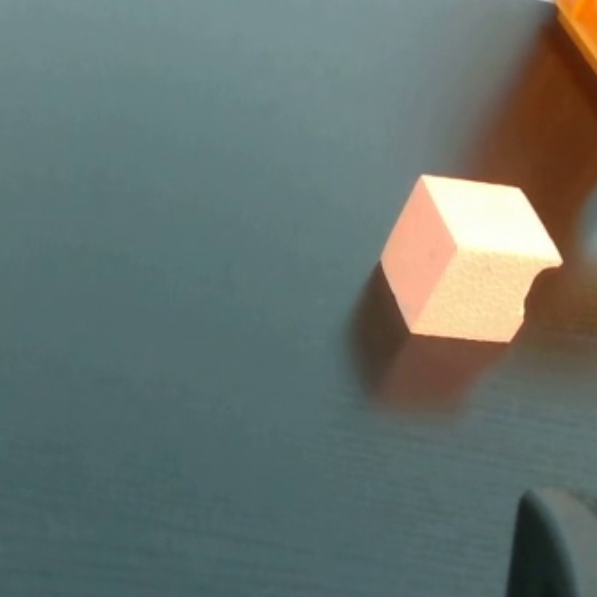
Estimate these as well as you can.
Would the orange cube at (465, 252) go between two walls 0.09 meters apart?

yes

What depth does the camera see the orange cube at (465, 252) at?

about 33.2 centimeters

